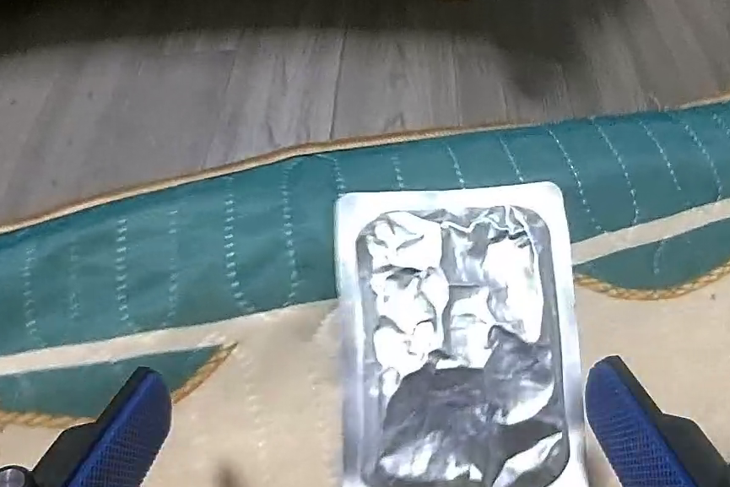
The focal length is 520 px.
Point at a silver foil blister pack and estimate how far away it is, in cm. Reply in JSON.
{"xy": [462, 361], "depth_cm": 13.1}
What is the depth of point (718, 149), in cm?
16.8
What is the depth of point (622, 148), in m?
0.17
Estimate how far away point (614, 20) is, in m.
0.57
